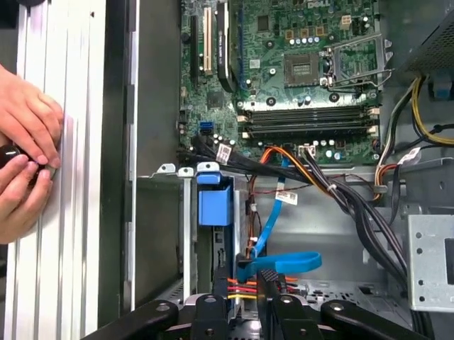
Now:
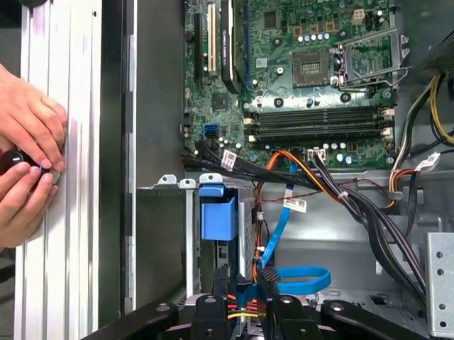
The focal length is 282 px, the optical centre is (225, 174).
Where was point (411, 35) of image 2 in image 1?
[394, 39]
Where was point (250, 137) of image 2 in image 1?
[244, 133]
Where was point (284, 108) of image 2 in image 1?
[276, 107]
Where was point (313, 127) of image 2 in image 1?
[304, 125]
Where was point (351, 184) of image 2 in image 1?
[339, 178]
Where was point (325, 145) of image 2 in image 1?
[315, 142]
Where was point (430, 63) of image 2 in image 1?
[412, 65]
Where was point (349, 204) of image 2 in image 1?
[337, 196]
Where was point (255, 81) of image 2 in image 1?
[248, 81]
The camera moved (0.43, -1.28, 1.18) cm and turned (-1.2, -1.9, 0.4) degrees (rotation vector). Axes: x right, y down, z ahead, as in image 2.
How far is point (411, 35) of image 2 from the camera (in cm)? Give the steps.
Same point in image 1: (394, 39)
Lens distortion: small
Without the rotation = (394, 39) rotated by (1.2, 1.9, -0.4) degrees = (408, 27)
Disparity in y = 27 - 35 = -8 px, too small to triangulate
Depth ~ 27.3 cm
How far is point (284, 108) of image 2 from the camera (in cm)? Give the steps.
Same point in image 1: (276, 107)
Lens distortion: small
Without the rotation = (276, 107) rotated by (1.2, 1.9, -0.4) degrees = (286, 100)
Disparity in y = 100 - 108 = -8 px, too small to triangulate
Depth ~ 33.5 cm
